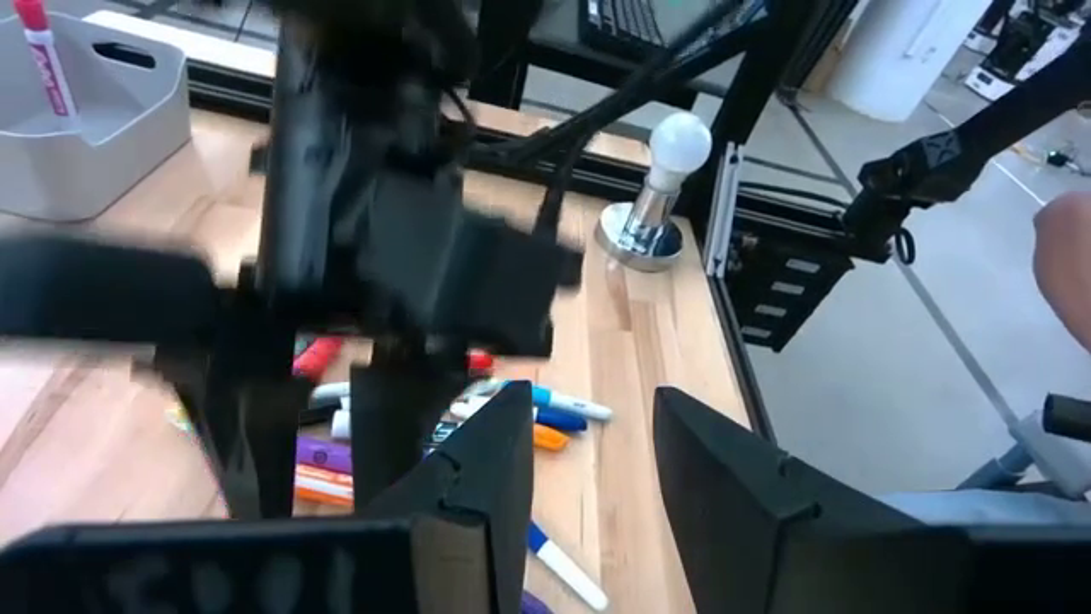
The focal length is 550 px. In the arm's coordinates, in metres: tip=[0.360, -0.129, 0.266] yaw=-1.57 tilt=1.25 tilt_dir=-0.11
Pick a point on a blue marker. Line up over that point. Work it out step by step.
Blue marker: at (551, 555)
Going straight down, the gripper lands: below the image
Error right in the image ≈ 0.062 m
Error up in the image ≈ 0.094 m
Image right, in the arm's axes = (cos(yaw), sin(yaw)) = (cos(-1.57), sin(-1.57)) = (0.001, -1.000)
Image up, in the arm's axes = (-sin(yaw), cos(yaw)) = (1.000, 0.001)
Move = error right × image right + error up × image up = 0.062 × (0.001, -1.000) + 0.094 × (1.000, 0.001) = (0.094, -0.062) m
Target = tip + move = (0.360, -0.129) + (0.094, -0.062) = (0.454, -0.191) m
Length of the move = √(0.094² + (-0.062)²) = 0.113 m
Lined up to begin with (within 0.02 m)? 0.113 ≥ 0.02, so no
